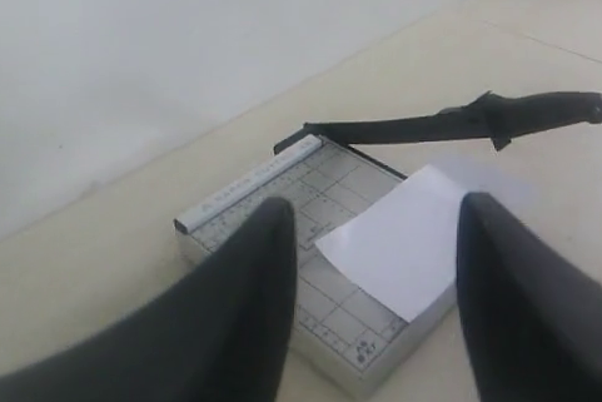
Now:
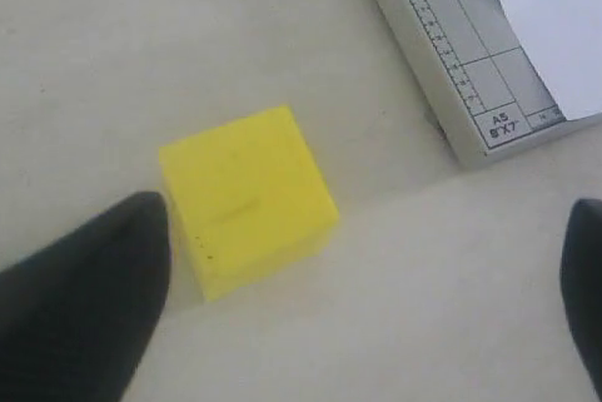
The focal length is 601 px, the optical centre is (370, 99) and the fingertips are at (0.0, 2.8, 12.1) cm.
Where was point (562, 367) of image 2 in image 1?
out of view
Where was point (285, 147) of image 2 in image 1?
out of view
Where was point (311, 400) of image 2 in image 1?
out of view
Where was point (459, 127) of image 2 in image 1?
[336, 367]
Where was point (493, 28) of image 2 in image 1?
[334, 284]
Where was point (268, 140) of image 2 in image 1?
out of view
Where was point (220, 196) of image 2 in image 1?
out of view
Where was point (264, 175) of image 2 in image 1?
out of view
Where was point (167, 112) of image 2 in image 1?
out of view
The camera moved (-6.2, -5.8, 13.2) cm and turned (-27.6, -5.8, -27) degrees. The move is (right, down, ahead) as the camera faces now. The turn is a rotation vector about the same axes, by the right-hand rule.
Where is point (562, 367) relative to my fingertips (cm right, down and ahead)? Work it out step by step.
Same point in image 1: out of view, so can't triangulate
Estimated depth ≈ 31.8 cm
Right of the camera ≈ 10.0 cm
Down from the camera ≈ 14.0 cm
Offset = (right, down, depth) - fingertips = (10.0, 14.0, 31.8) - (0.0, 2.8, 12.1) = (10.0, 11.2, 19.7) cm
Is that point where the fingertips would close? no
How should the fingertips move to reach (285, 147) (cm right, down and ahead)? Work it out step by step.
Same point in image 1: out of view, so can't triangulate
Estimated depth ≈ 27.3 cm
Right of the camera = (x - centre x) · depth / focal length = (285 - 370) · 27.3 / 601 = -3.9 cm
Down from the camera = (y - centre y) · depth / focal length = (147 - 99) · 27.3 / 601 = 2.2 cm
Offset = (right, down, depth) - fingertips = (-3.9, 2.2, 27.3) - (0.0, 2.8, 12.1) = (-3.9, -0.6, 15.2) cm
Is that point where the fingertips would close? no
